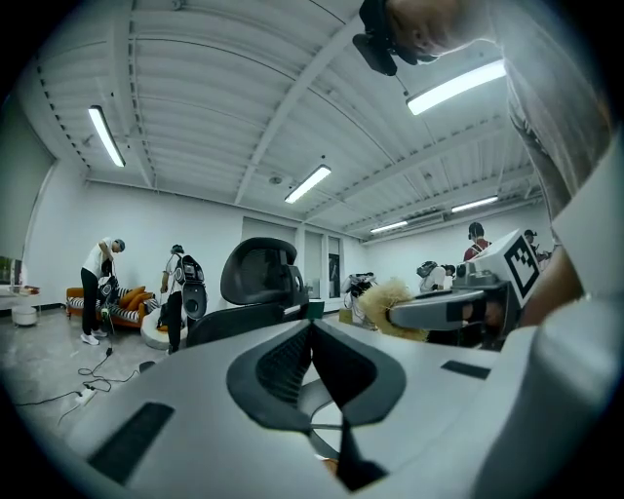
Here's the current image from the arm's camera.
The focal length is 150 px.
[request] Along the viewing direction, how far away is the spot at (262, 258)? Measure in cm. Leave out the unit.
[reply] 41.0
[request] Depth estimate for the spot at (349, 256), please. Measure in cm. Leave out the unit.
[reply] 500.8
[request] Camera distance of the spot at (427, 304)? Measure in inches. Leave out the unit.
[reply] 4.5
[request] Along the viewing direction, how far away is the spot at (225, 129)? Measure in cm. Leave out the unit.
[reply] 143.0
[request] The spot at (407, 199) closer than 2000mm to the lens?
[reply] No
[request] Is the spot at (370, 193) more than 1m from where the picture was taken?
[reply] Yes
